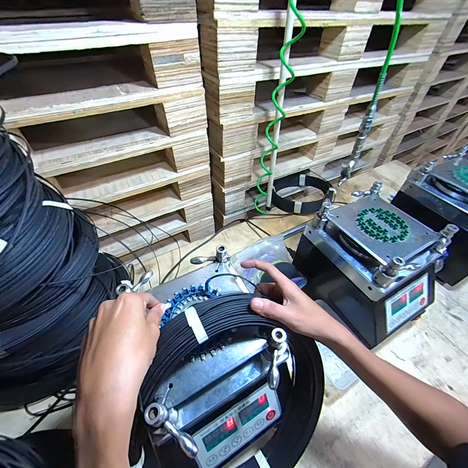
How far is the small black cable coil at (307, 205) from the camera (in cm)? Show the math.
Opposite edges: (272, 194), (334, 194)
Real size ≈ 27.3 cm
Size in the image = 334 − 272 = 62 px
Focal length ≈ 220 px
Distance from the camera = focal length × real size / size in the image = 220 × 27.3 / 62 = 96.9 cm
